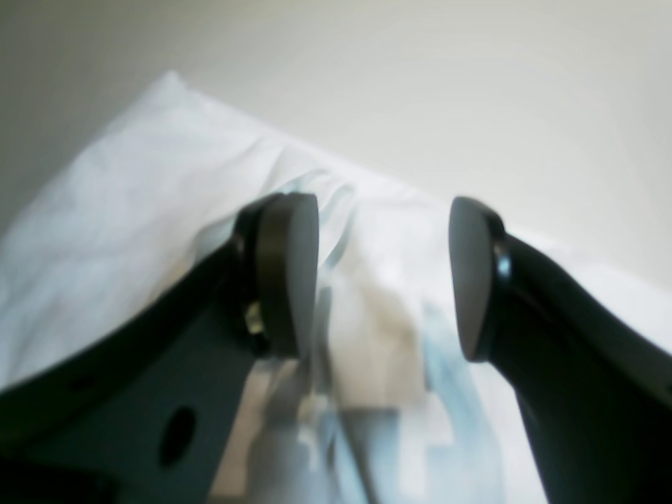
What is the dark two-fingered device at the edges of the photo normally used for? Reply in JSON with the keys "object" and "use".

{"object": "gripper", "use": "grasping and holding things"}

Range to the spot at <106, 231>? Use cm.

28.5 cm

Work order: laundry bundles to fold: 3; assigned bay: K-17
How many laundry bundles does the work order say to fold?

The work order says to fold 3 laundry bundles.

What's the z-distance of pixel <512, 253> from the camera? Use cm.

8.1 cm

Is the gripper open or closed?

The gripper is open, with a gap between its two fingers.

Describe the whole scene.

Two dark gripper fingers reach in from the lower left and lower right over a piece of white, crumpled fabric. The fabric lies on a plain grey-beige surface, and the picture is rather blurry.

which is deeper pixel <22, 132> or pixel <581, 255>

pixel <22, 132>

